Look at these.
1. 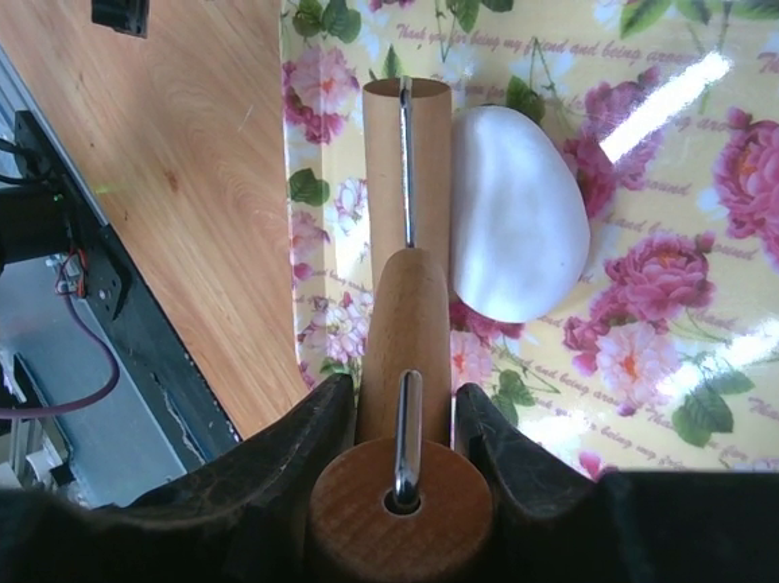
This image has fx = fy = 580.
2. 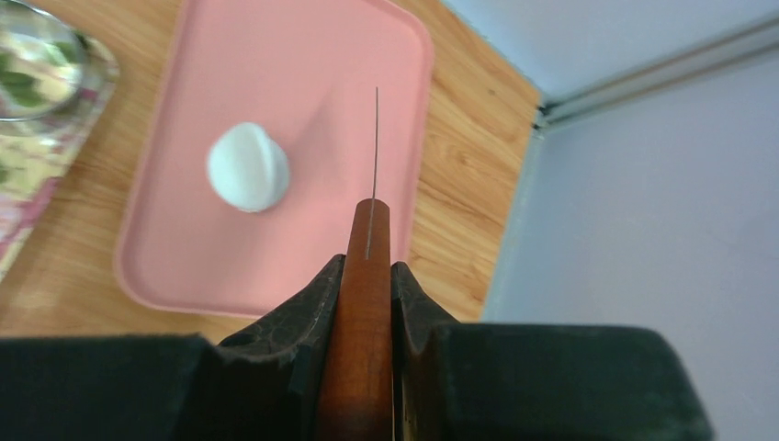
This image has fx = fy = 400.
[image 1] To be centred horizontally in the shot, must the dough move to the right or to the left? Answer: left
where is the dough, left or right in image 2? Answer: left
